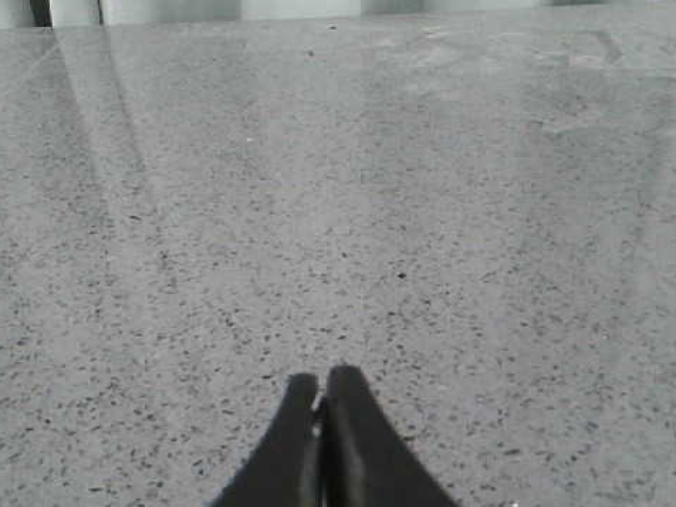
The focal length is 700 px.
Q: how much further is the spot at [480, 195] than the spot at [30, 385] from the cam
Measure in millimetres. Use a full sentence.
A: Behind the spot at [30, 385], at a greater camera distance, sits the spot at [480, 195], by 103 millimeters.
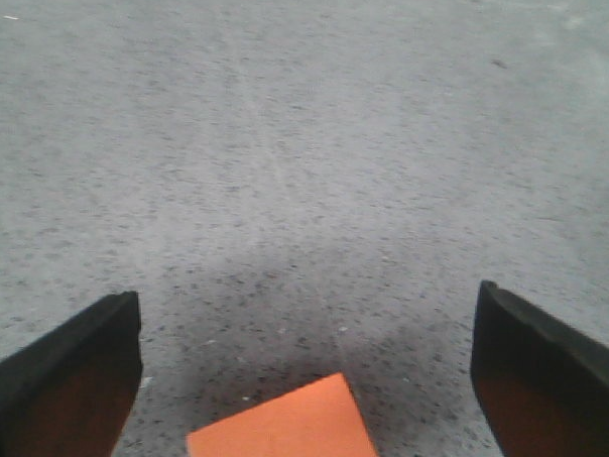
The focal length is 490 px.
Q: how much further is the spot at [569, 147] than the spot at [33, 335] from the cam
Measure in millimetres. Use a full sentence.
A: Behind the spot at [33, 335], at a greater camera distance, sits the spot at [569, 147], by 126 millimeters.
